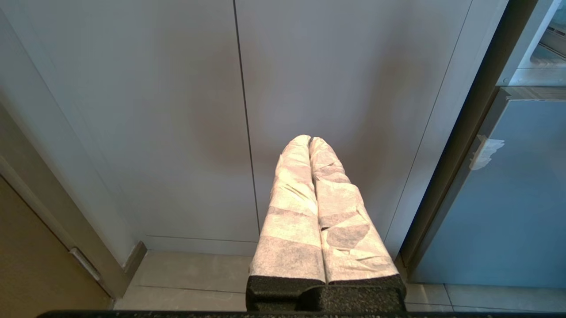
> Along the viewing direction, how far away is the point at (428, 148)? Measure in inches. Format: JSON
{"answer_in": 30.7}
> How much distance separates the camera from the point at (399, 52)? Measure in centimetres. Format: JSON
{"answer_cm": 61.7}
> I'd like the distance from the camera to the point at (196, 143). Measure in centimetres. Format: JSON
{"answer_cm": 81.8}
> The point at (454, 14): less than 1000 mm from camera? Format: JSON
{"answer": true}
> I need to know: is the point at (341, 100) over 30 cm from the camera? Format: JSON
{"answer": true}
